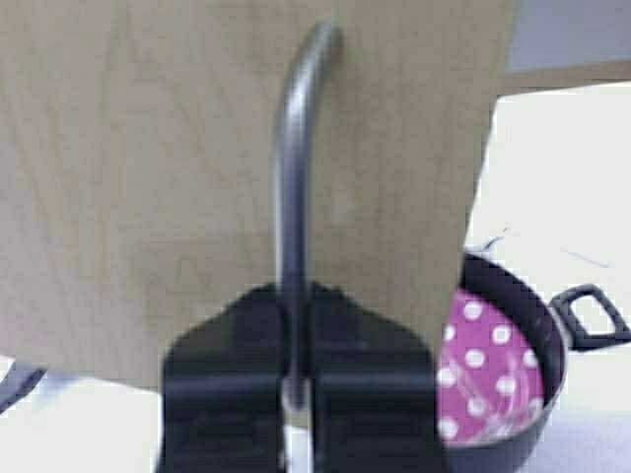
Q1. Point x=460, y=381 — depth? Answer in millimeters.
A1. 587mm

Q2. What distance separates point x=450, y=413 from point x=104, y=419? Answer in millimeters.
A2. 317mm

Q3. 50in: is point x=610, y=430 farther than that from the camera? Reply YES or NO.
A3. NO

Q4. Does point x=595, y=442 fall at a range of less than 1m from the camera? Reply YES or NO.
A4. YES

